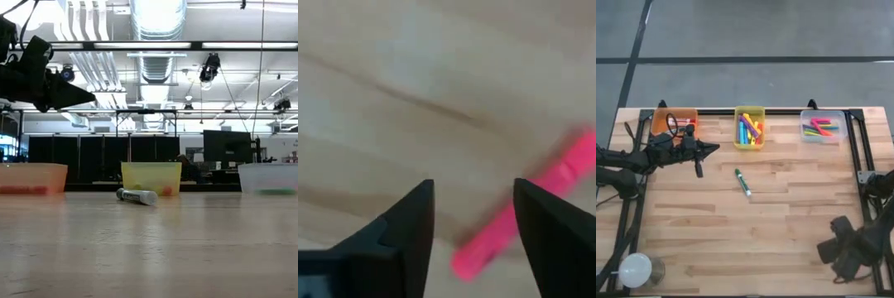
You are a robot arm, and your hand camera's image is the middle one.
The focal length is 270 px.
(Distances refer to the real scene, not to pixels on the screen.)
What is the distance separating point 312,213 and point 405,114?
8.9 cm

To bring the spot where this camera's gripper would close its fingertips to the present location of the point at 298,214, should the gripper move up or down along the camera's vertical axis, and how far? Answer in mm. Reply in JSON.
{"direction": "down", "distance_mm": 25}

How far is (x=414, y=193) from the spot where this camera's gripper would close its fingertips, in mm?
30

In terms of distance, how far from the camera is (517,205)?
3.94 inches

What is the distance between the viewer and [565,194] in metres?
0.166

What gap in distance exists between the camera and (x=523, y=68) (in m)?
0.146

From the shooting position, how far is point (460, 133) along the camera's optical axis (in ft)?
0.517

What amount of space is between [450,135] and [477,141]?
0.052ft

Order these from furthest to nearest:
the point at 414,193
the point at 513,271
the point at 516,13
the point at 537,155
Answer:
the point at 513,271 > the point at 537,155 > the point at 516,13 > the point at 414,193

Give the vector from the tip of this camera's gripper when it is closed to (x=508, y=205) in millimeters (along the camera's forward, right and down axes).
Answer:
(51, 23, 16)

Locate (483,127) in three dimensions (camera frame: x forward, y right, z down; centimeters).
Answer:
(15.6, 2.1, -1.3)

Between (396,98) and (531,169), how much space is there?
9.0 centimetres

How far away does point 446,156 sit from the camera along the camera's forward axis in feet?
0.531

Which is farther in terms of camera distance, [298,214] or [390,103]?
[298,214]

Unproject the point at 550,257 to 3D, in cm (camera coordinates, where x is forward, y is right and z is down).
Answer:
(7.6, 2.9, 3.1)

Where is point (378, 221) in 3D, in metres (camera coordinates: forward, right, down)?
(0.071, -0.018, 0.019)

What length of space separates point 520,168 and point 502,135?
0.024 meters

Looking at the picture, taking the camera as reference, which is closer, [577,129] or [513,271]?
[577,129]

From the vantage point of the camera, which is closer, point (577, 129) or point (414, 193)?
point (414, 193)

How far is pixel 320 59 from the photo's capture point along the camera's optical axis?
0.147 m

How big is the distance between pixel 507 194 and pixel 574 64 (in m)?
0.085

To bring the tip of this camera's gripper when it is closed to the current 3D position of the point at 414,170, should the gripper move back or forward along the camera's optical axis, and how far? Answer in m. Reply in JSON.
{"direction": "forward", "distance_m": 0.056}

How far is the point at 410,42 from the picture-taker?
14.4cm

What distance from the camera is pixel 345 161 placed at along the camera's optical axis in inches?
6.46

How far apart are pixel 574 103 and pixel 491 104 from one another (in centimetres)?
4.7

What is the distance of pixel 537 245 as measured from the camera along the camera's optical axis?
0.084 meters

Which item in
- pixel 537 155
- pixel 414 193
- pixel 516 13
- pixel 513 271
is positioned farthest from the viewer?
pixel 513 271
